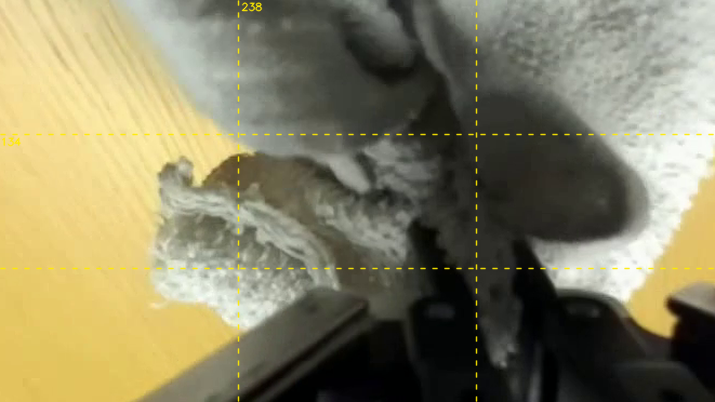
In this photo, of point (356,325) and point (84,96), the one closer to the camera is point (356,325).
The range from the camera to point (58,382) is 47.7 cm.
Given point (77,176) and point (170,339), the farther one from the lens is point (170,339).
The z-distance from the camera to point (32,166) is 35.3 cm.
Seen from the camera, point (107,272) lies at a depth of 40.6 cm.
